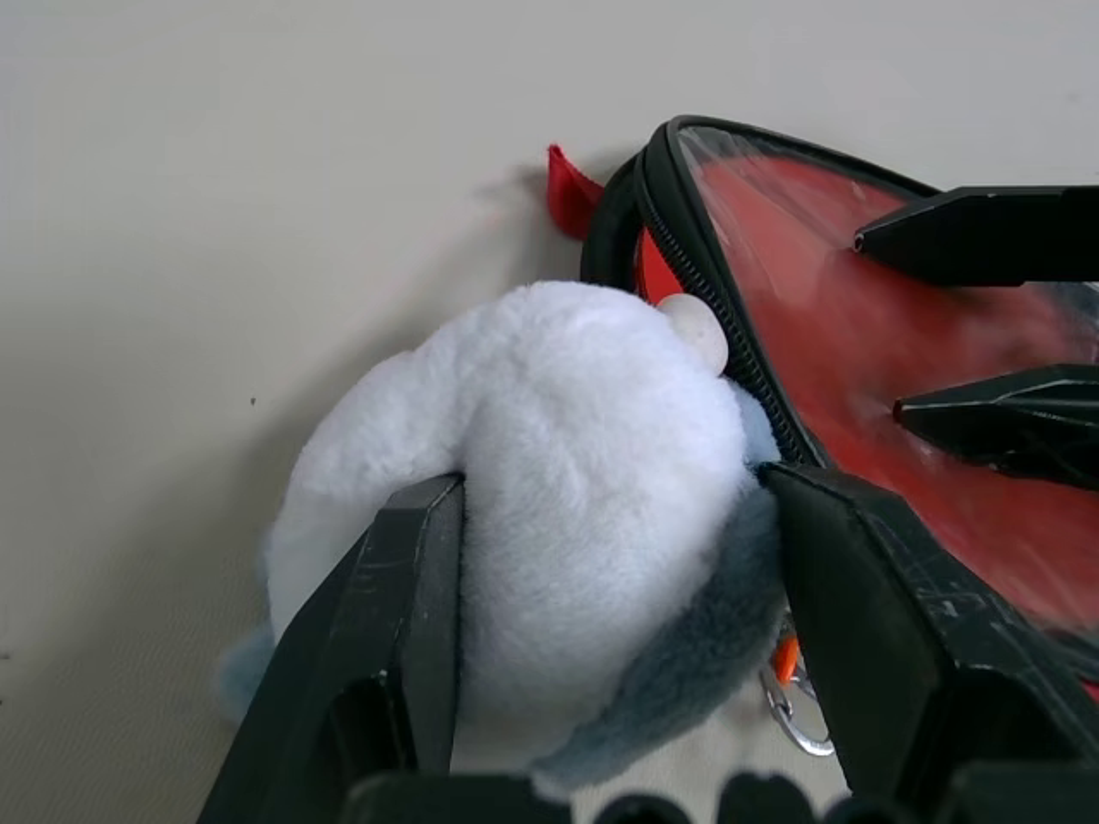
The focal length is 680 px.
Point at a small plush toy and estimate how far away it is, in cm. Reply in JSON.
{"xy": [567, 515], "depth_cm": 8.7}
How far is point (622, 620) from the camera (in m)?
0.084
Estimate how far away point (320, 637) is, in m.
0.064
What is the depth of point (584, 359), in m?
0.095
